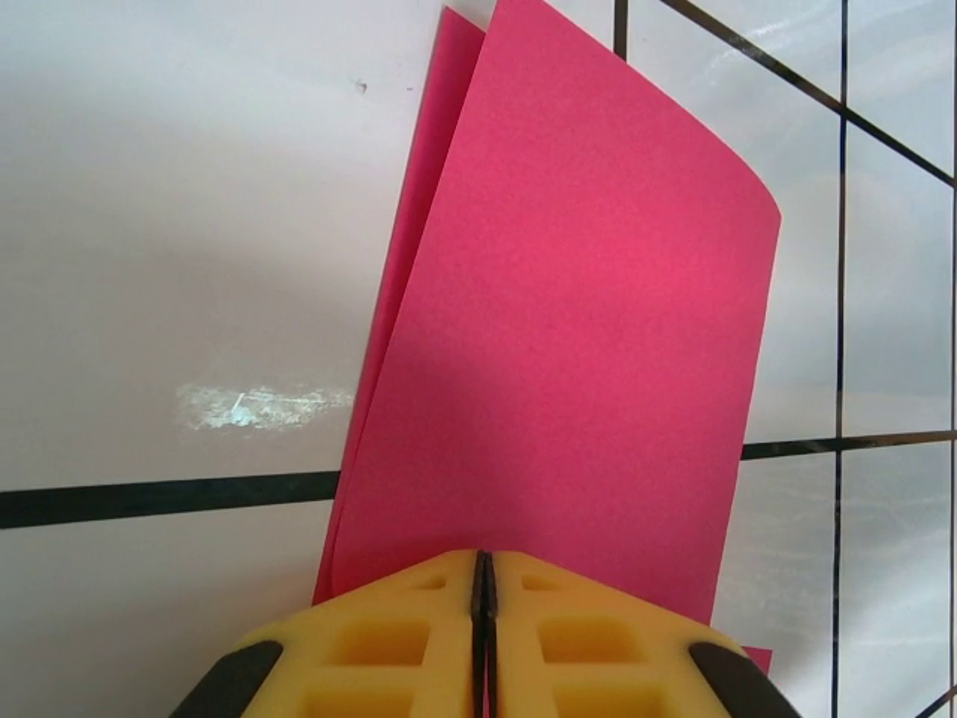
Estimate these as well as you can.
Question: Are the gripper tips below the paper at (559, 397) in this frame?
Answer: yes

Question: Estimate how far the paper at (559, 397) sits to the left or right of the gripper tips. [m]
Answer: 0.014 meters right

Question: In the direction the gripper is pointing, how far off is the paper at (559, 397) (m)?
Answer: 0.025 meters

